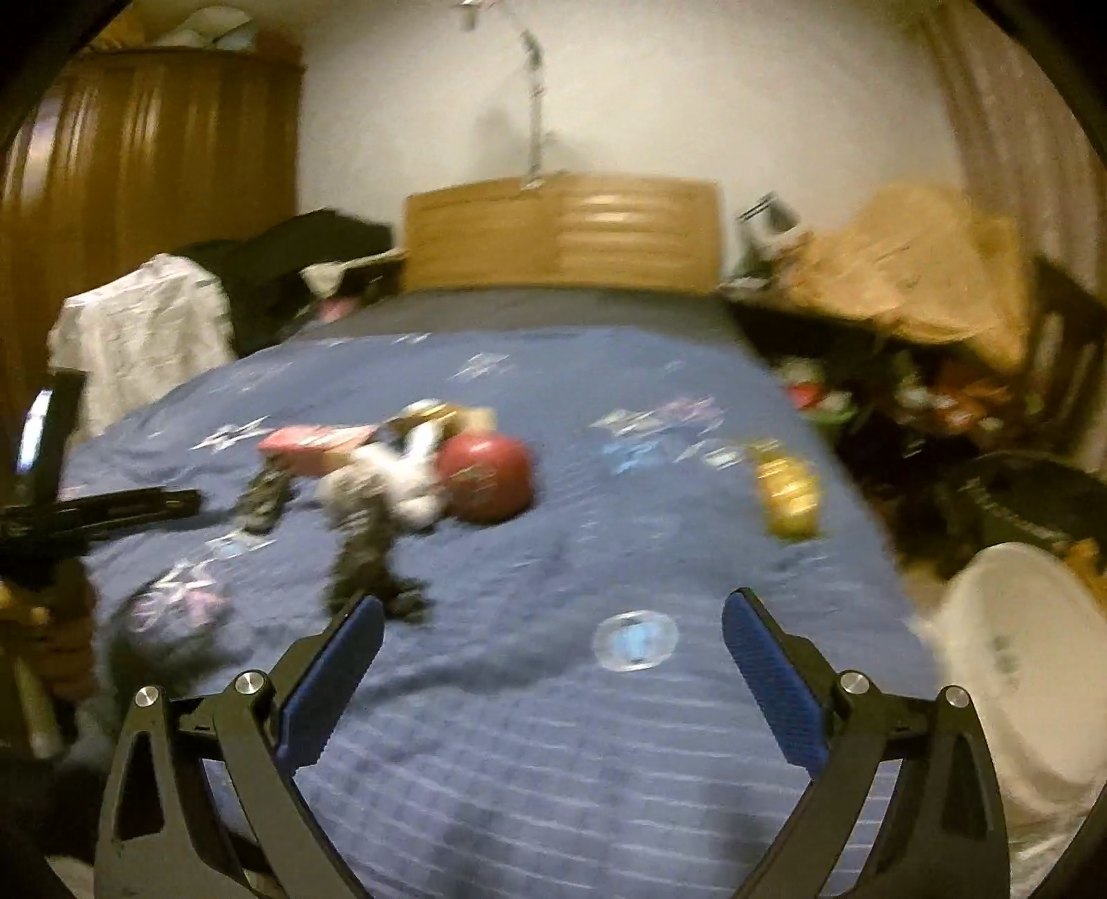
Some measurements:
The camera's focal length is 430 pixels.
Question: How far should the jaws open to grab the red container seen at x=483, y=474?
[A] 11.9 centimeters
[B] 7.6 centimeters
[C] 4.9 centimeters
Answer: [B]

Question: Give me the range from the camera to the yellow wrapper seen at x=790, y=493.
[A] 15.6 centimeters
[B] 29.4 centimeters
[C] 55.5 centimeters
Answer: [B]

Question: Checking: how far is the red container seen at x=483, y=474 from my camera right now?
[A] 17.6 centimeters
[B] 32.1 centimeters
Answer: [B]

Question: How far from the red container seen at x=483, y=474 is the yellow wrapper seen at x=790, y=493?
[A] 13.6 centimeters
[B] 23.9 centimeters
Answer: [B]

